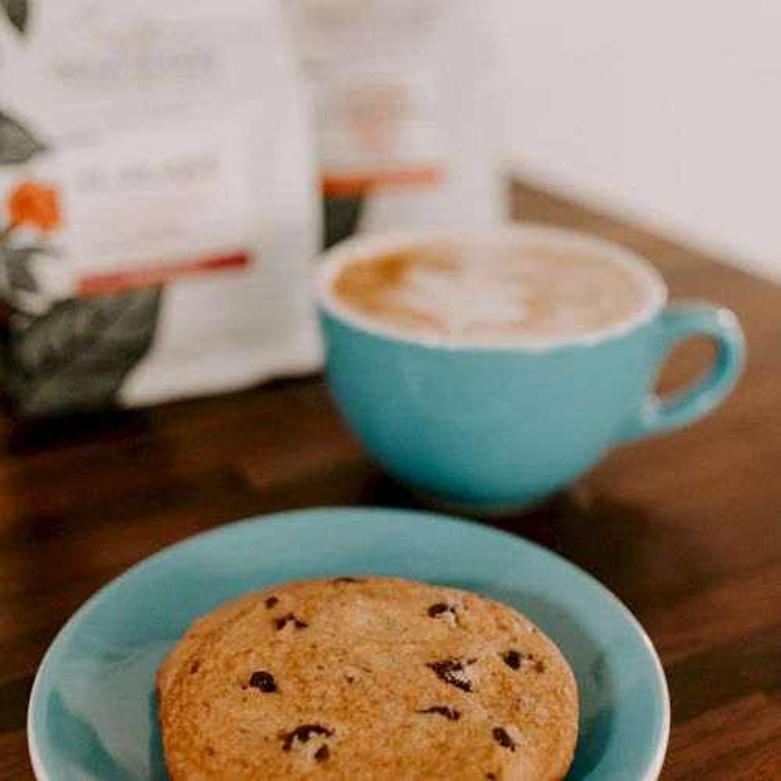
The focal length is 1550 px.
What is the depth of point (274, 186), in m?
0.494
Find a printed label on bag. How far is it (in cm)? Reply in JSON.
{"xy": [156, 208], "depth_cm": 47.9}
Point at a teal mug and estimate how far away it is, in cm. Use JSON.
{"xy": [513, 386], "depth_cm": 41.2}
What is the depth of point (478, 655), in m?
0.351
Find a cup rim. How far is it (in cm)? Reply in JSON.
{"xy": [485, 235], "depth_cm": 48.2}
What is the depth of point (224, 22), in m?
0.486
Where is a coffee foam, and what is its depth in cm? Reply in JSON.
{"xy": [489, 291], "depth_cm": 45.6}
